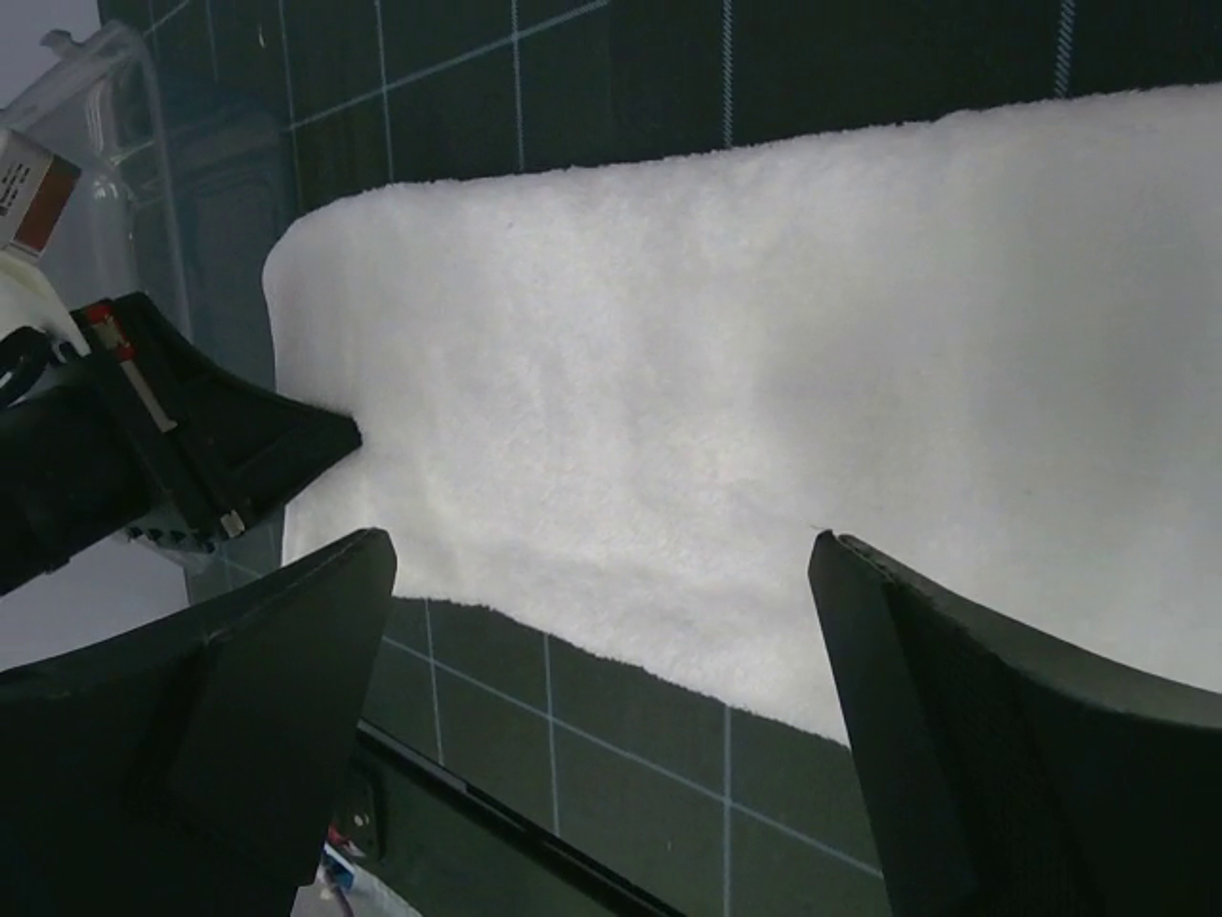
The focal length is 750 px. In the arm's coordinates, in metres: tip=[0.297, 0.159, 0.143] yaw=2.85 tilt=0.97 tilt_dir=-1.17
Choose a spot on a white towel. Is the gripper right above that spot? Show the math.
White towel: pixel (930, 342)
Where the gripper would land: (850, 468)
Offset right in the picture ≈ 0.020 m
Offset up in the picture ≈ 0.039 m
Picture right, in the arm's axes = (cos(yaw), sin(yaw)) = (cos(2.85), sin(2.85)) = (-0.958, 0.287)
Picture up, in the arm's axes = (-sin(yaw), cos(yaw)) = (-0.287, -0.958)
Move = offset right × picture right + offset up × picture up = 0.020 × (-0.958, 0.287) + 0.039 × (-0.287, -0.958) = (-0.030, -0.032) m
Target = tip + move = (0.297, 0.159) + (-0.030, -0.032) = (0.267, 0.127) m
Distance to move = √((-0.030)² + (-0.032)²) = 0.044 m
Lined up (within 0.02 m)? 0.044 ≥ 0.02, so no
